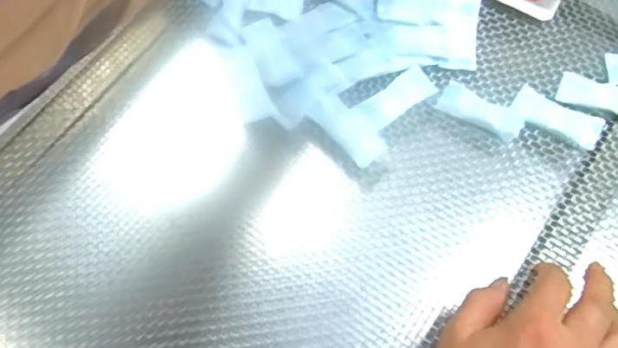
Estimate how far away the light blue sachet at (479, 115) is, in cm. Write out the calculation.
Opposite edges: (441, 93), (520, 129)
Physical size ≈ 7.0 cm
Apparent size = √((520 - 441)² + (129 - 93)²) = 87 px
Focal length ≈ 590 px
Depth = focal length · physical size / apparent size = 590 · 7.0 / 87 = 47.5 cm
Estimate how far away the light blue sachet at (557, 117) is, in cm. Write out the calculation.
Opposite edges: (514, 98), (599, 137)
Physical size ≈ 7.3 cm
Apparent size = √((599 - 514)² + (137 - 98)²) = 94 px
Depth = focal length · physical size / apparent size = 590 · 7.3 / 94 = 45.8 cm
